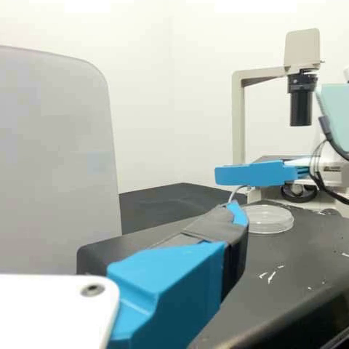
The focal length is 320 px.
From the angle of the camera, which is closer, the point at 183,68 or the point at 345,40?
the point at 345,40

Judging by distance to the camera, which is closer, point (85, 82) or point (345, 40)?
point (85, 82)

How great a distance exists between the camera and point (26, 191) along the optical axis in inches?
13.99

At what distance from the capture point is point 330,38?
0.757 metres

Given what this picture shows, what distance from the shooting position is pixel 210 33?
1009mm

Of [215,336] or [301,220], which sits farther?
[301,220]

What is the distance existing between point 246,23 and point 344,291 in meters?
0.831

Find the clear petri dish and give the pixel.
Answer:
(268, 219)

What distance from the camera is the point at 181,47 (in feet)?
3.618

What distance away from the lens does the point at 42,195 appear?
366mm

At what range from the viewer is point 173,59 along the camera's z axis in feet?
3.729

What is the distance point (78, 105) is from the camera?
15.21 inches

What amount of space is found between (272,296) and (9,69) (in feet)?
1.077

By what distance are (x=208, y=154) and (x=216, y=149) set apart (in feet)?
0.138

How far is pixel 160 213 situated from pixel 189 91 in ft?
1.614

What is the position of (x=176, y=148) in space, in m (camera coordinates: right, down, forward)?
(0.007, -0.094, 1.184)

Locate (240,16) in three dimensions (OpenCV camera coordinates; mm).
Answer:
(187, -449, 926)

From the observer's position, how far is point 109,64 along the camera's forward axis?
1003 millimetres
